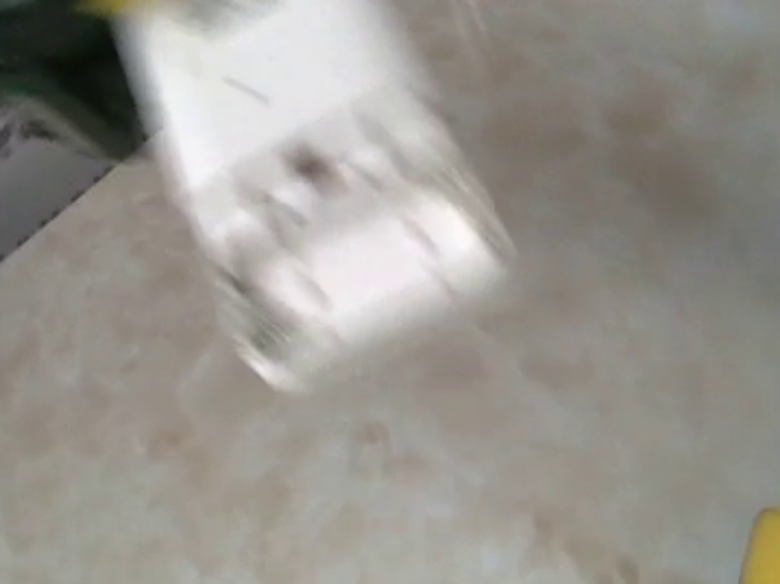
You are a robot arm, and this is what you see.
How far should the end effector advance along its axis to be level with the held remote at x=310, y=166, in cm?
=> The held remote at x=310, y=166 lies ahead of the gripper tips, along the gripper axis, by 7.9cm.
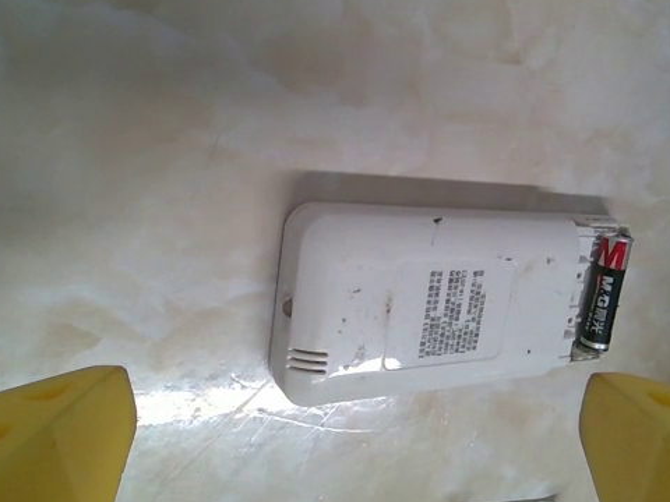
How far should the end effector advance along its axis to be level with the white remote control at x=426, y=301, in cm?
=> The white remote control at x=426, y=301 lies ahead of the gripper tips, along the gripper axis, by 5.3cm.
